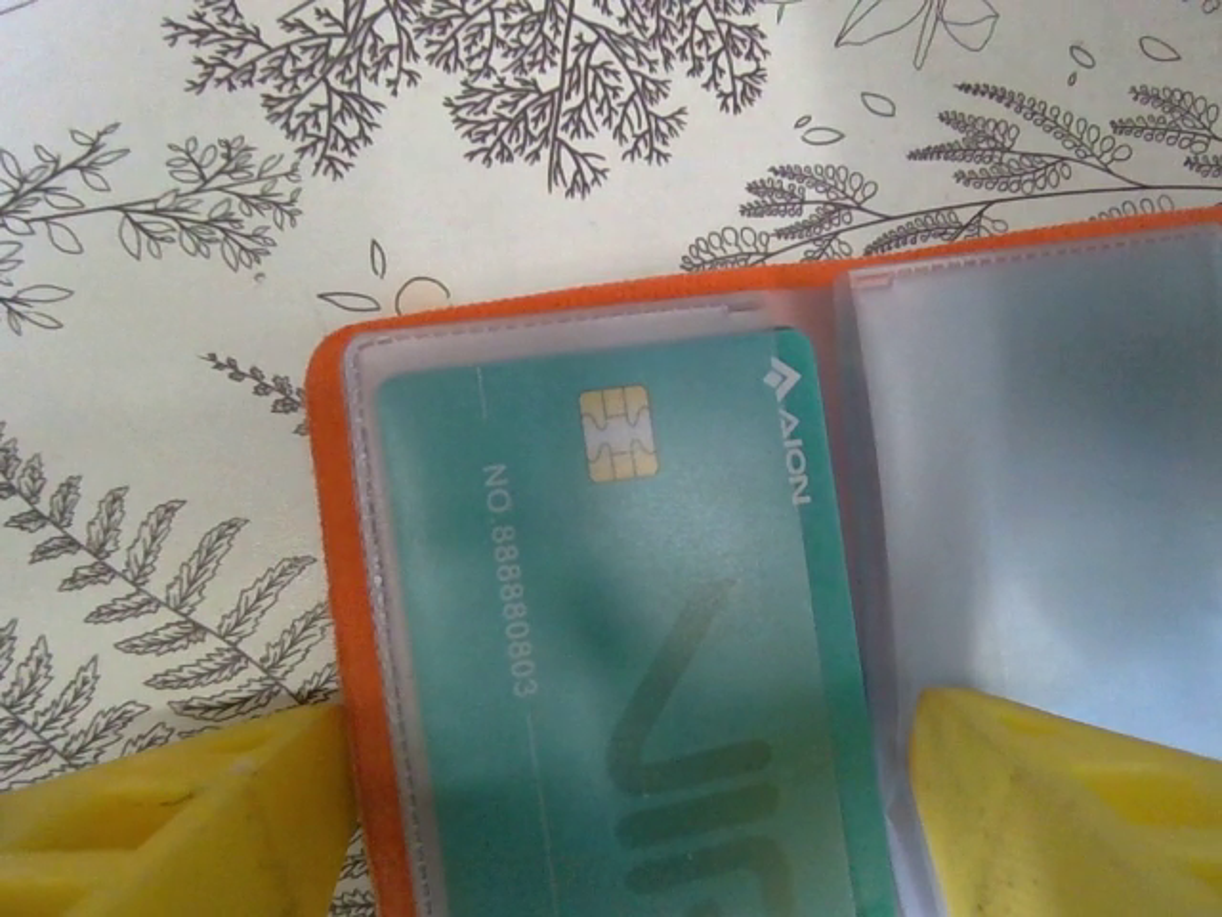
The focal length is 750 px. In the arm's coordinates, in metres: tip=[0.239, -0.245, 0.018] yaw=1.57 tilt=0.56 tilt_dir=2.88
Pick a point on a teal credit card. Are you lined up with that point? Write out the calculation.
Teal credit card: pixel (650, 631)
Where the gripper would land: (631, 732)
Error right in the image ≈ 0.001 m
Error up in the image ≈ 0.013 m
Image right, in the arm's axes = (cos(yaw), sin(yaw)) = (cos(1.57), sin(1.57)) = (0.001, 1.000)
Image up, in the arm's axes = (-sin(yaw), cos(yaw)) = (-1.000, 0.001)
Move = error right · image right + error up · image up = 0.001 · (0.001, 1.000) + 0.013 · (-1.000, 0.001) = (-0.013, 0.001) m
Target = tip + move = (0.239, -0.245) + (-0.013, 0.001) = (0.226, -0.244) m
Length of the move = √((-0.013)² + 0.001²) = 0.013 m
Lined up (within 0.02 m)? 0.013 < 0.02, so yes
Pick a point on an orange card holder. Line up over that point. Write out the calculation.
Orange card holder: pixel (346, 575)
Where the gripper would land: (631, 732)
Error right in the image ≈ -0.036 m
Error up in the image ≈ 0.020 m
Image right, in the arm's axes = (cos(yaw), sin(yaw)) = (cos(1.57), sin(1.57)) = (0.001, 1.000)
Image up, in the arm's axes = (-sin(yaw), cos(yaw)) = (-1.000, 0.001)
Move = error right · image right + error up · image up = -0.036 · (0.001, 1.000) + 0.020 · (-1.000, 0.001) = (-0.020, -0.036) m
Target = tip + move = (0.239, -0.245) + (-0.020, -0.036) = (0.219, -0.281) m
Length of the move = √((-0.020)² + (-0.036)²) = 0.041 m
Lined up before moving (within 0.02 m)? 0.041 ≥ 0.02, so no
